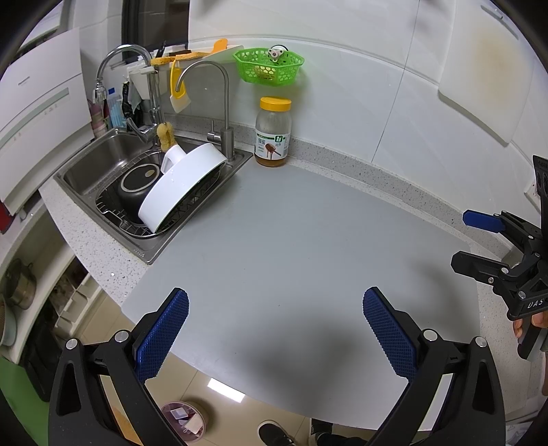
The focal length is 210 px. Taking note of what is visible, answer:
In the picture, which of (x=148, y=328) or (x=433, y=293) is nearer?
(x=148, y=328)

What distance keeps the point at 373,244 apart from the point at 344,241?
0.069m

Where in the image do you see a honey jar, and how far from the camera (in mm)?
(273, 132), 448 mm

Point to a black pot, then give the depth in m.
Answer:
[137, 185], 0.444 m

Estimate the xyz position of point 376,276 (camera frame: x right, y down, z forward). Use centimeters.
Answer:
(18.6, 8.3, 35.5)

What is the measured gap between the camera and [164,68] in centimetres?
32.4

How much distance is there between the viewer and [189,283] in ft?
1.025

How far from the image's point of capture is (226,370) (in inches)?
9.31

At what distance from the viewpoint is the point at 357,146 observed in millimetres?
480

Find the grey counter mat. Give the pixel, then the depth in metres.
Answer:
(291, 240), 0.389 metres

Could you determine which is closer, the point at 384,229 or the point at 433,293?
the point at 433,293

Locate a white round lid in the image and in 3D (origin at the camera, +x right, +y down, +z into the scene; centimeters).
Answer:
(185, 185), at (-15.1, -7.6, 32.1)

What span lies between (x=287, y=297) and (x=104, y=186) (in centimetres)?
58.9

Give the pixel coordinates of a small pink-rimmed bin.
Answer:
(185,419)

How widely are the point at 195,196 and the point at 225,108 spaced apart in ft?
0.724

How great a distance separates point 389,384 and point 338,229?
31.4cm

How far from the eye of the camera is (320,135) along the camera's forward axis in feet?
1.648

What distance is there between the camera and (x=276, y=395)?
221 millimetres

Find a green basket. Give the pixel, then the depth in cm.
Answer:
(269, 65), 32.1 cm

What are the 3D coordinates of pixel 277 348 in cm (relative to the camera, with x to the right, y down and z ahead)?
(0.1, 16.4, 26.6)

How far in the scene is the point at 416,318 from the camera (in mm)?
303

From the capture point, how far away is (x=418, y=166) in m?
0.430

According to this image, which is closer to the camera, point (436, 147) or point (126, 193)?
point (436, 147)
